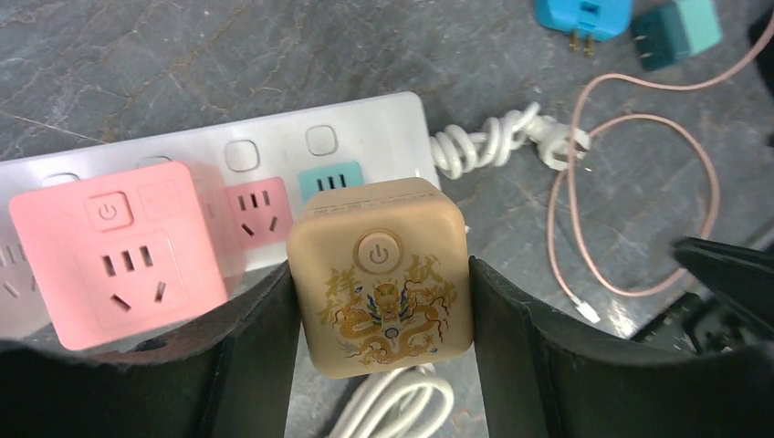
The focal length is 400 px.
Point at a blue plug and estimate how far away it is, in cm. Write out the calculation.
Pixel: (590, 18)
Edges: (546, 26), (627, 26)
Size in the image = 627 - 546 = 81 px
Physical size ≈ 5.7 cm
Distance = focal length × physical size / size in the image = 400 × 5.7 / 81 = 28.1 cm
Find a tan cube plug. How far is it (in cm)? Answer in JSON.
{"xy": [377, 245], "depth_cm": 11.6}
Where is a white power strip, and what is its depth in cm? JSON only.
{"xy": [369, 132], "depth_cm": 21.9}
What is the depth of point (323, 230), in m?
0.116
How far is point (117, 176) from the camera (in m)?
0.139
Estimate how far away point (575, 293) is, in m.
0.293
